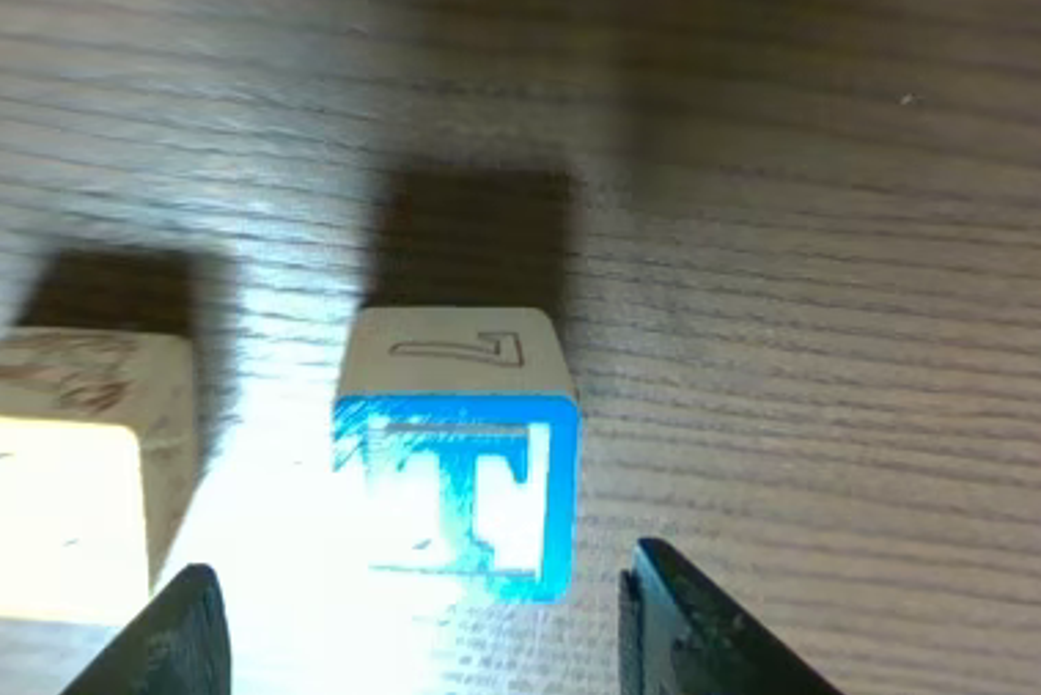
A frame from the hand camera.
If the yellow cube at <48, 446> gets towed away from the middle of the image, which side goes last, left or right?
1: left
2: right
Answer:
2
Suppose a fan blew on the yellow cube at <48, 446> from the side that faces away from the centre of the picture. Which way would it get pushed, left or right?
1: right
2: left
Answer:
1
